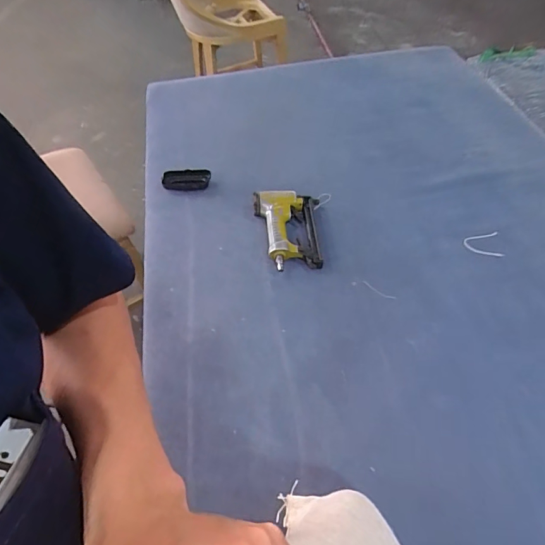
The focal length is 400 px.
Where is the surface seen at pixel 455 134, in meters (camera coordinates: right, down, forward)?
(0.523, -0.395, 1.132)

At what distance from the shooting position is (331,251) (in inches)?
30.76

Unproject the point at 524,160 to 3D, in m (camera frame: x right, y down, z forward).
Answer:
(0.662, -0.295, 1.039)

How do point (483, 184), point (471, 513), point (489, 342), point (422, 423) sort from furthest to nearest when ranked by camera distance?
point (483, 184)
point (489, 342)
point (422, 423)
point (471, 513)

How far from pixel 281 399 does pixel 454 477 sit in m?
0.258

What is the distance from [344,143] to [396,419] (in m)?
0.752

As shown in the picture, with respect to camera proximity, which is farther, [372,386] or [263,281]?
[263,281]

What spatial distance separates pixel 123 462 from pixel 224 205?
0.694 metres

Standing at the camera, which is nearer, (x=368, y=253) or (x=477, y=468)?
(x=477, y=468)

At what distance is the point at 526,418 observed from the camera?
594mm

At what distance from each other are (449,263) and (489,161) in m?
0.436

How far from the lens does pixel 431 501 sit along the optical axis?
0.521 m

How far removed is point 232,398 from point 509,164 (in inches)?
35.70

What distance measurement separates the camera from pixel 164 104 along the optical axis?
1.274m

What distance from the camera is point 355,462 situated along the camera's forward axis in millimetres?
545

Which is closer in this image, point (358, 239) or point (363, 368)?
point (363, 368)

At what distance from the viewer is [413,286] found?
74.0 centimetres

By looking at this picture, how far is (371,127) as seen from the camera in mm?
1109

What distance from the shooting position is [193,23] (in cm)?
230.0

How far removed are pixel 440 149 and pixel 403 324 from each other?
585 mm

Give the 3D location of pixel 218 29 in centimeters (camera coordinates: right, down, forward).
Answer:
(-30.8, -138.5, 225.5)

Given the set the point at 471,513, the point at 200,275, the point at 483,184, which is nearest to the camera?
the point at 471,513

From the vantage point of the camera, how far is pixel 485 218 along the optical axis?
2.826ft
